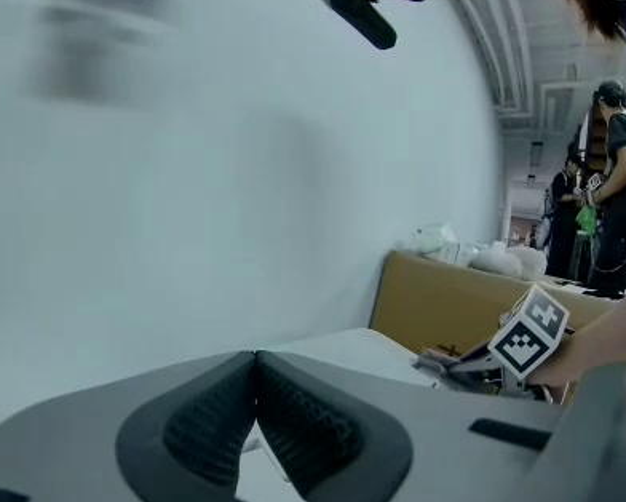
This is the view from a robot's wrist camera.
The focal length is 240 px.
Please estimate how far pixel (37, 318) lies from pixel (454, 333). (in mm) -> 869 mm
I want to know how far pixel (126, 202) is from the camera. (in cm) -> 26.6 cm
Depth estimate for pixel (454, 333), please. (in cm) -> 61.3 cm
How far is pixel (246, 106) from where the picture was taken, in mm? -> 356 mm
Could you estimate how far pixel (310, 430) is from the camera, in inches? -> 3.0 in
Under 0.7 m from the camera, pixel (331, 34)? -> Yes
